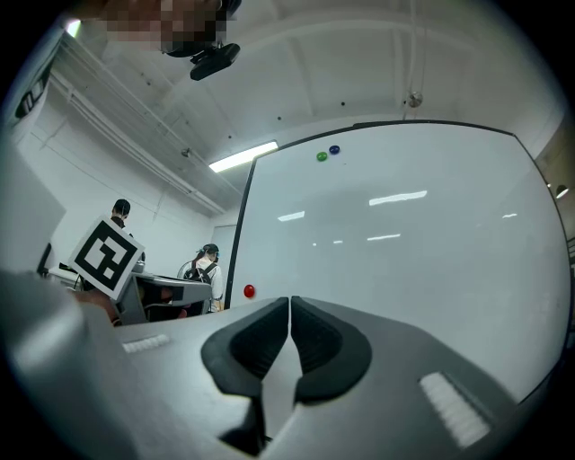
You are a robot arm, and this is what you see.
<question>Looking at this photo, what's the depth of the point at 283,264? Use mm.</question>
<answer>289</answer>
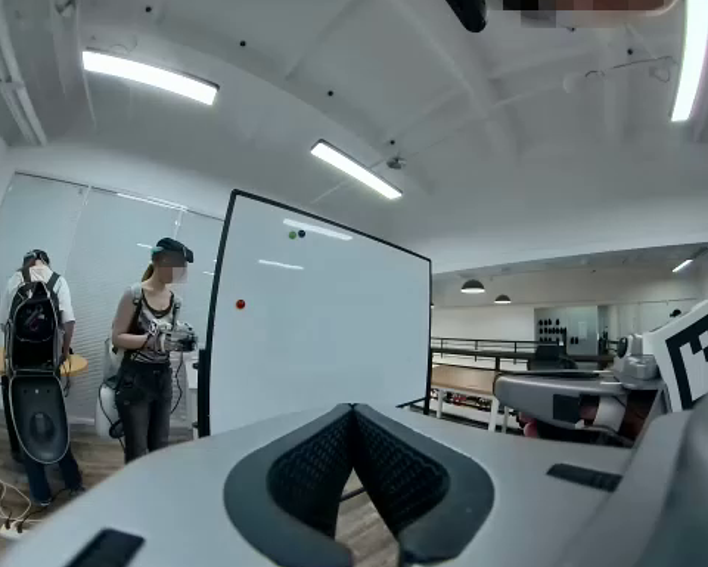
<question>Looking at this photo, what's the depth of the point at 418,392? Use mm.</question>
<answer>1227</answer>
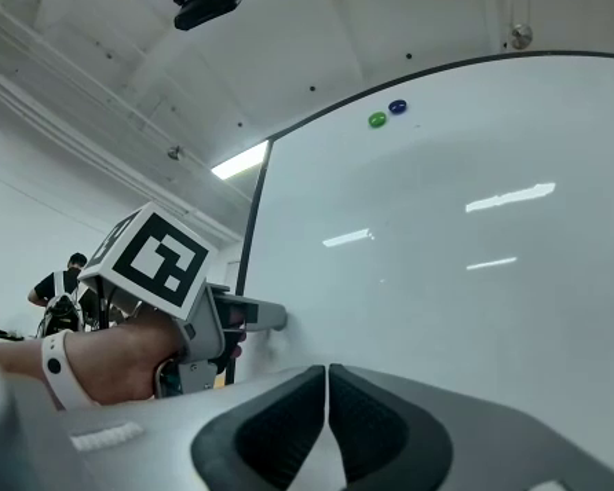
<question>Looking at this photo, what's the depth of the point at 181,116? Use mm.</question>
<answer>2470</answer>
